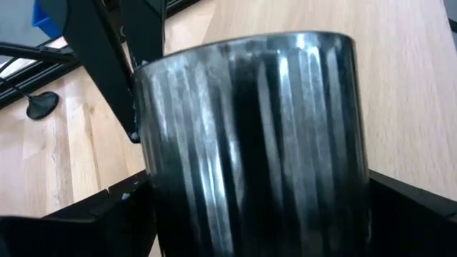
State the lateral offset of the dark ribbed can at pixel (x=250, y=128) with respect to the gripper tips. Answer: left: 0.5 cm
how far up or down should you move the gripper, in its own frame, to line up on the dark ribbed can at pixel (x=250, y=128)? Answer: up: 3.5 cm
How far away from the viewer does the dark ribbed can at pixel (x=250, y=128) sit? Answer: 6.1 cm
